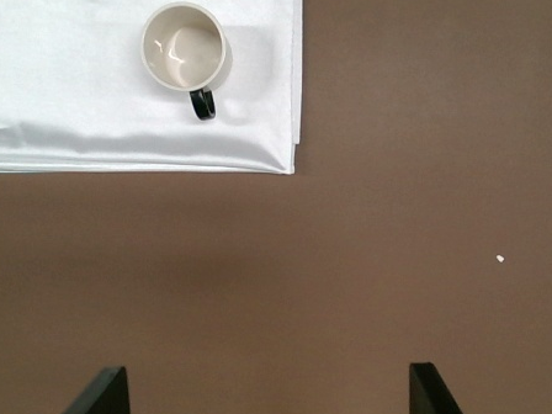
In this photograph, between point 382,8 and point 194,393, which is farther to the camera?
point 194,393

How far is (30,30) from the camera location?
61.2cm

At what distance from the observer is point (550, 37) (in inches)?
22.83

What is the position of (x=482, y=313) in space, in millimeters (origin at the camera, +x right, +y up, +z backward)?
(282, -146, -637)

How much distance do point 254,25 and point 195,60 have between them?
8.7 cm

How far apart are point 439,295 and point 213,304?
306mm

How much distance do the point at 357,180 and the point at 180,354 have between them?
1.114 feet

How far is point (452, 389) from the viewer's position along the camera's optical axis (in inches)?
25.76

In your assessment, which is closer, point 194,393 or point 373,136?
point 373,136

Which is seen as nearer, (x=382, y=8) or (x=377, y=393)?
(x=382, y=8)

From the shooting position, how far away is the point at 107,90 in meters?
0.617

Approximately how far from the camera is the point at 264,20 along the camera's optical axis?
0.592 m

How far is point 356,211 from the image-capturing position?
62.6 cm

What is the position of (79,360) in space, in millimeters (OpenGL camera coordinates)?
(-271, -212, -676)

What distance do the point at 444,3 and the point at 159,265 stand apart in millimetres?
501

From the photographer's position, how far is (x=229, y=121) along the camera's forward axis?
2.004ft

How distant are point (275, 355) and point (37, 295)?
0.334 metres

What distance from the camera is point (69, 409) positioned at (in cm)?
12.6

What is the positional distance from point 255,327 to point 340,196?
21.2 cm

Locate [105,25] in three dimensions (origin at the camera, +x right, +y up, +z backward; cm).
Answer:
(-21.5, 23.0, -60.7)

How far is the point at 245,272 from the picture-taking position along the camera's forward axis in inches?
25.40
